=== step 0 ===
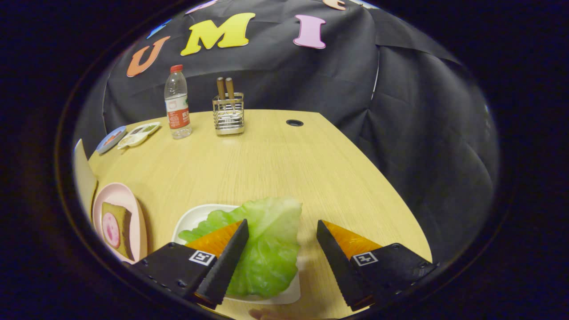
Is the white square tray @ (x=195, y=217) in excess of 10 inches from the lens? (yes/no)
No.
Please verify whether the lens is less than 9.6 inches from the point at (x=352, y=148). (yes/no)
No.
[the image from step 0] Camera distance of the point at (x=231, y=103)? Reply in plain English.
Seen from the camera, the point at (x=231, y=103) lies at a depth of 11.0 inches.
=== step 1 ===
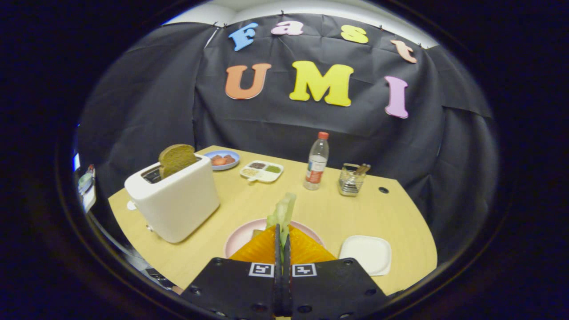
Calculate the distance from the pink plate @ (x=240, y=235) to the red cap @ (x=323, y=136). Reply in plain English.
Taking depth into account, the pink plate @ (x=240, y=235) and the red cap @ (x=323, y=136) are 15.6 inches apart.
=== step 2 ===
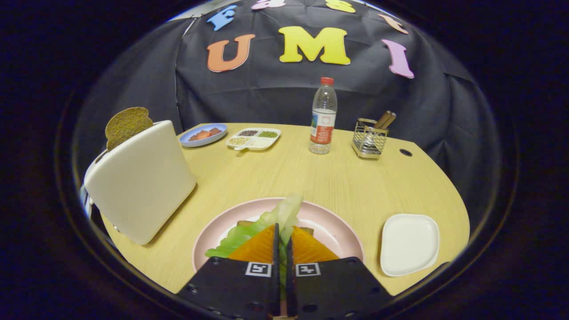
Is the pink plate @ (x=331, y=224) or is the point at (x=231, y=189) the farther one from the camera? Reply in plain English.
Of the pink plate @ (x=331, y=224) and the point at (x=231, y=189), the one farther from the camera is the point at (x=231, y=189).
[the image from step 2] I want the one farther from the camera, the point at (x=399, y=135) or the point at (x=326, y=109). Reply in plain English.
Between the point at (x=399, y=135) and the point at (x=326, y=109), the greater distance from the camera belongs to the point at (x=399, y=135).
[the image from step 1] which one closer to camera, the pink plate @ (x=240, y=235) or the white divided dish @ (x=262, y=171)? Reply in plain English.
Checking the pink plate @ (x=240, y=235) against the white divided dish @ (x=262, y=171), the one with less depth is the pink plate.
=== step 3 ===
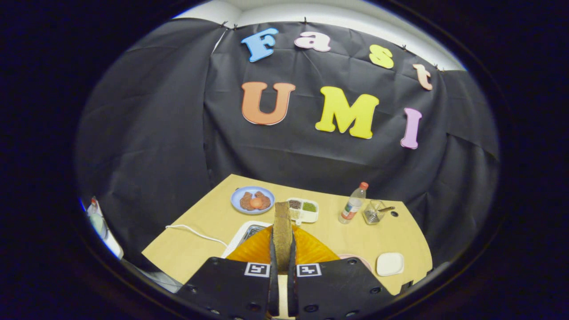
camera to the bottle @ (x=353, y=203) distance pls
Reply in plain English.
The bottle @ (x=353, y=203) is at a depth of 19.9 inches.
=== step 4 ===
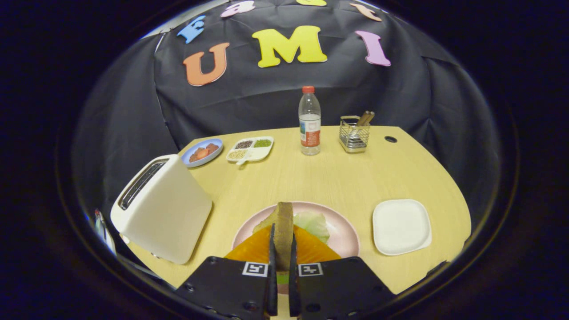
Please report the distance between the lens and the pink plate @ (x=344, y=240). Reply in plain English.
The pink plate @ (x=344, y=240) is at a depth of 7.6 inches.
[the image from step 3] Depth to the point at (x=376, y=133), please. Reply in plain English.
Along the camera's viewing axis, the point at (x=376, y=133) is 29.0 inches out.
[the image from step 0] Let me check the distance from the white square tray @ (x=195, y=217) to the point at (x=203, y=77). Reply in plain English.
Straight-line distance, the white square tray @ (x=195, y=217) to the point at (x=203, y=77): 27.1 inches.
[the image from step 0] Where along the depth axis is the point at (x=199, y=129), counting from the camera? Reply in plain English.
The distance between the lens and the point at (x=199, y=129) is 14.1 inches.
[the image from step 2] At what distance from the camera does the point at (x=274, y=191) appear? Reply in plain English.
The point at (x=274, y=191) appears at a camera distance of 10.3 inches.
